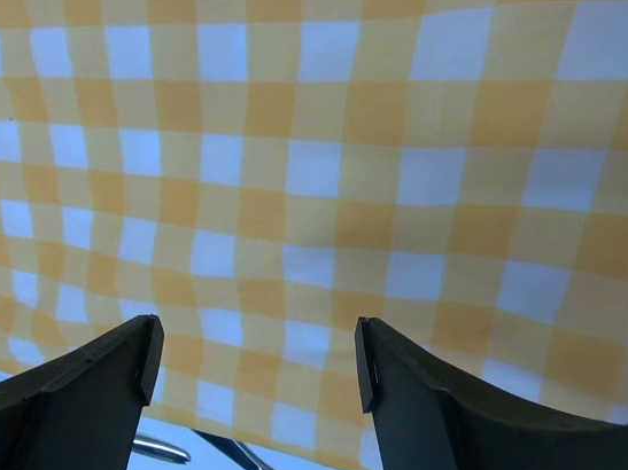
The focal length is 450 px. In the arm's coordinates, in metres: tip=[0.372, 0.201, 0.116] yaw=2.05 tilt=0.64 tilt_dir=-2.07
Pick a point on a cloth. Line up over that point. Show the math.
Cloth: at (262, 172)
Spot straight below the gripper: (332, 249)
Error right in the picture ≈ -0.037 m
Error up in the picture ≈ 0.036 m
Picture right, in the arm's axes = (cos(yaw), sin(yaw)) = (cos(2.05), sin(2.05)) = (-0.461, 0.887)
Picture up, in the arm's axes = (-sin(yaw), cos(yaw)) = (-0.887, -0.461)
Move = error right × picture right + error up × picture up = -0.037 × (-0.461, 0.887) + 0.036 × (-0.887, -0.461) = (-0.015, -0.049) m
Target = tip + move = (0.372, 0.201) + (-0.015, -0.049) = (0.357, 0.152) m
Length of the move = √((-0.015)² + (-0.049)²) = 0.051 m
Lined up before the move (within 0.02 m)? 0.051 ≥ 0.02, so no
